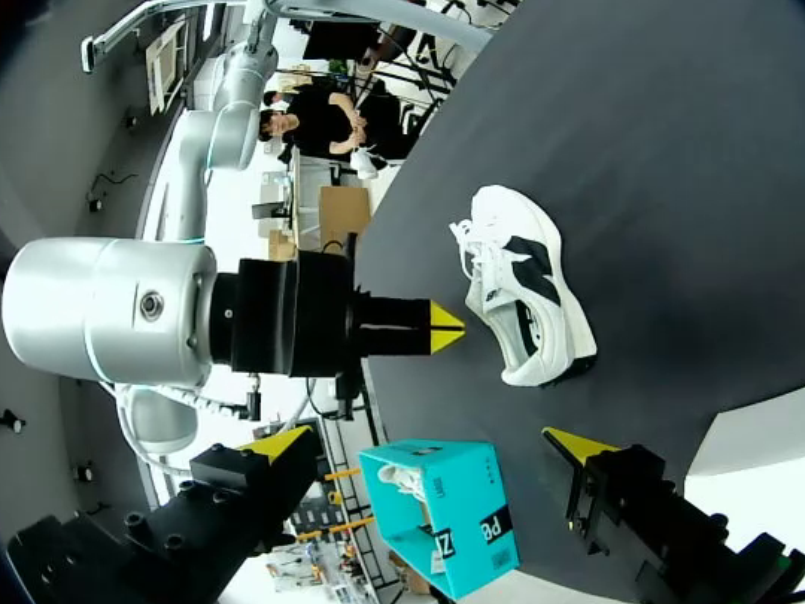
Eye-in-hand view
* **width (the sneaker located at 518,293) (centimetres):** 13.1
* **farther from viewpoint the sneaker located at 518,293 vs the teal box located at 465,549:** teal box
